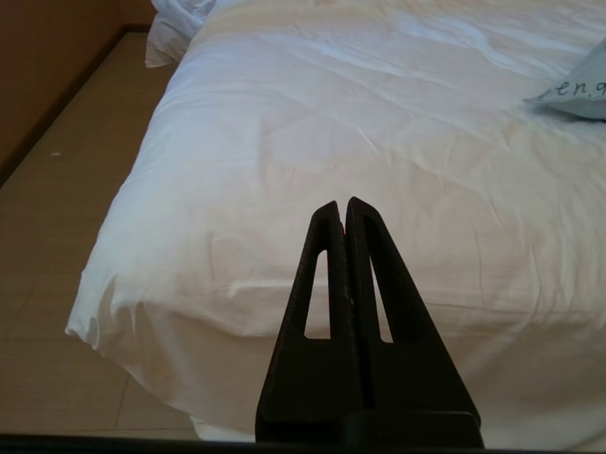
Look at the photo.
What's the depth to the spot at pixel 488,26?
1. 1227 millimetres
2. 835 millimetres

2.

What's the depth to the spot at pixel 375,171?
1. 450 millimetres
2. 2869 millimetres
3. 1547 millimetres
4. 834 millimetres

1.

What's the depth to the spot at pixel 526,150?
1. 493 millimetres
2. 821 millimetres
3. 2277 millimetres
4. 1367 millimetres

1.

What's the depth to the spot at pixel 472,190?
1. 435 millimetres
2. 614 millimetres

1.

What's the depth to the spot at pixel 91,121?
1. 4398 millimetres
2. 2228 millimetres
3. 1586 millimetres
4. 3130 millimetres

3.

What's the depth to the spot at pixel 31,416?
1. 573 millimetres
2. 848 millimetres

2.

